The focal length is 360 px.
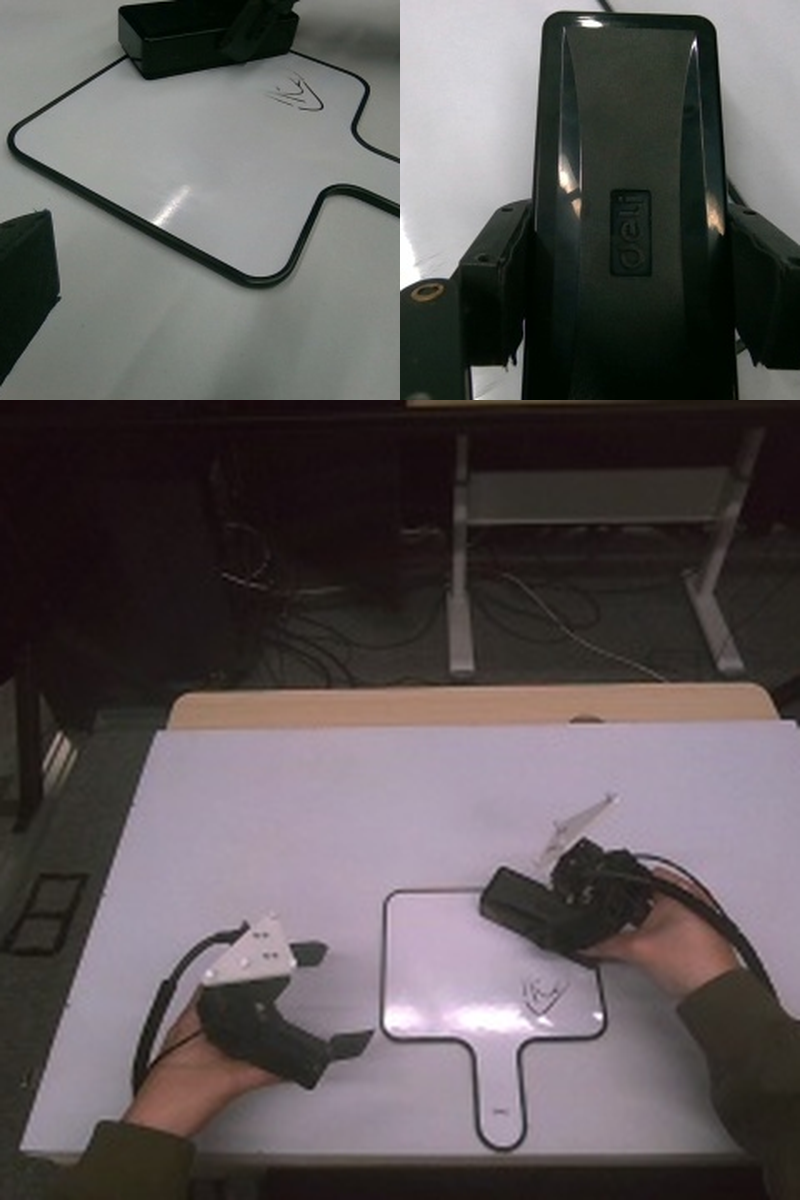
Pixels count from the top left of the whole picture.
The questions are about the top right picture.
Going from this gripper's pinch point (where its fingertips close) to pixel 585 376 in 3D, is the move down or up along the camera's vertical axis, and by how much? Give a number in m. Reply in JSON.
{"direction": "down", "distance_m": 0.028}

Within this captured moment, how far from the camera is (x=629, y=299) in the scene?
0.07 metres

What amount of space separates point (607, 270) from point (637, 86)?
0.143 ft

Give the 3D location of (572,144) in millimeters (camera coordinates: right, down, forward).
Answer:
(-6, -13, 82)

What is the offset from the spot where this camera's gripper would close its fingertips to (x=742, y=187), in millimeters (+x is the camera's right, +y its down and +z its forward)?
(45, -11, 15)

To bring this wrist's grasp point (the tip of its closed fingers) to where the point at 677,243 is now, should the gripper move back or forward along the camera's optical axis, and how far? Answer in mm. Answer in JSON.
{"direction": "back", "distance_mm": 35}

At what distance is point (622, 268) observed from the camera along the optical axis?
75mm

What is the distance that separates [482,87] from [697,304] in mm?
101

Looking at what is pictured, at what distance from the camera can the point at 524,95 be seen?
127mm

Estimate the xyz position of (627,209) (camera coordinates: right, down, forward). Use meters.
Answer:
(0.006, 0.002, 0.079)

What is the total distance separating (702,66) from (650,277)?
2.04 inches

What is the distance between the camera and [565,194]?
80 mm

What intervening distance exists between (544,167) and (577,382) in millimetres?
45

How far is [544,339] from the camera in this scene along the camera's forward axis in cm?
7.3

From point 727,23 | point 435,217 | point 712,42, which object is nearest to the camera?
point 712,42

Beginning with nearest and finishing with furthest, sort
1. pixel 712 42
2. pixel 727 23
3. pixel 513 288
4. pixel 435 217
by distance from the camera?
pixel 513 288 → pixel 712 42 → pixel 435 217 → pixel 727 23

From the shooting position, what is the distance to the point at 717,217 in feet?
0.26

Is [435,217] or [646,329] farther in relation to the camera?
[435,217]

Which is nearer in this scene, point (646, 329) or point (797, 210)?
point (646, 329)

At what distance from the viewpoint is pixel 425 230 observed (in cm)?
11.4

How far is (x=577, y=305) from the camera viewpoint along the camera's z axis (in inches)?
2.89

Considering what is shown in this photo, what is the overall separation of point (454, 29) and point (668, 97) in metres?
0.09

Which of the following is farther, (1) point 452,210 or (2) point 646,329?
(1) point 452,210

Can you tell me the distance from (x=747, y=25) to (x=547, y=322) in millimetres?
135

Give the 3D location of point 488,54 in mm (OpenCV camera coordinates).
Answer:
(-40, -53, 130)

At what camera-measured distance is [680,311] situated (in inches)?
2.91

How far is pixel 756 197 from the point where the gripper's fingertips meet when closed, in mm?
52
